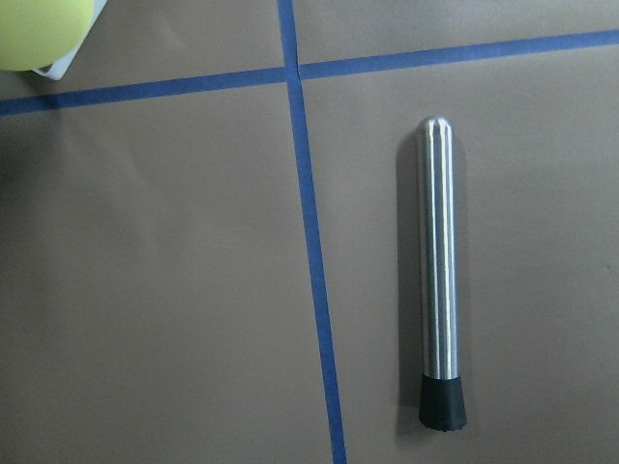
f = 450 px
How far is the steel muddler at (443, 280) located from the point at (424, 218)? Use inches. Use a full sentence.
The Euclidean distance from the steel muddler at (443, 280) to the point at (424, 218) measures 1.7 inches.
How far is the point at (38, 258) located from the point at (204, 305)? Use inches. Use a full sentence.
The Euclidean distance from the point at (38, 258) to the point at (204, 305) measures 4.6 inches.
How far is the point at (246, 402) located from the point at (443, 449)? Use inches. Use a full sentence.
The Euclidean distance from the point at (246, 402) to the point at (443, 449) measures 5.9 inches.
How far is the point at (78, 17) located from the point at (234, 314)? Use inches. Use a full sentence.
The Euclidean distance from the point at (78, 17) to the point at (234, 314) measures 7.8 inches.
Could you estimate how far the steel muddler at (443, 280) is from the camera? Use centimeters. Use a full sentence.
Along the camera's viewing axis, the steel muddler at (443, 280) is 29.9 centimeters out.
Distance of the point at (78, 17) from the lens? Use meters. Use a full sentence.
In camera coordinates, the point at (78, 17) has a depth of 0.210 meters.
